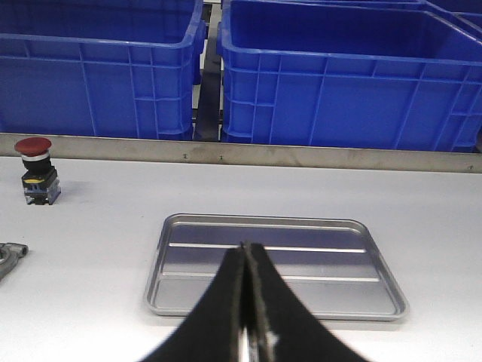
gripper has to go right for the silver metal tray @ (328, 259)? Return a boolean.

true

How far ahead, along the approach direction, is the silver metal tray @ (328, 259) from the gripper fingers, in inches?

9.5 in ahead.

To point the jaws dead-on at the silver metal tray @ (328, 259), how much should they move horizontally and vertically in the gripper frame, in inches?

The gripper should go 3.6 in right and 6.1 in down.

